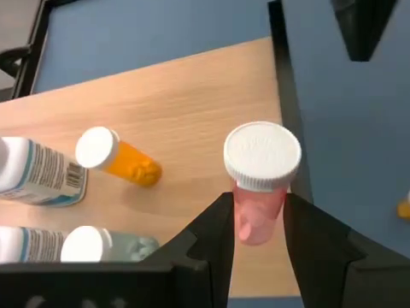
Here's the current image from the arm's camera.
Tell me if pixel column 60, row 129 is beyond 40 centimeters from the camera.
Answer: no
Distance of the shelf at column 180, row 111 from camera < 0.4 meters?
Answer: yes
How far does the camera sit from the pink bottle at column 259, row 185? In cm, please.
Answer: 7.8 centimeters
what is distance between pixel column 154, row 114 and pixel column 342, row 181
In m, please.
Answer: 0.214 meters
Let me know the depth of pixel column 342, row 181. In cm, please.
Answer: 29.4 centimeters
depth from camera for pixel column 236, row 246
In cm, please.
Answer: 17.1 centimeters
